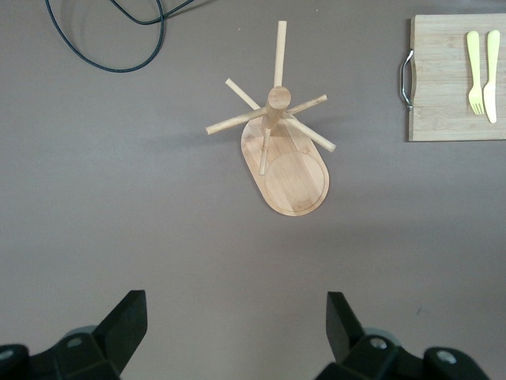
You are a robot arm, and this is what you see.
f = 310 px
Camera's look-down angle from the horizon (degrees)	86
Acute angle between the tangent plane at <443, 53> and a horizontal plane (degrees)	1
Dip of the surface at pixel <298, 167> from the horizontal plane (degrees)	1
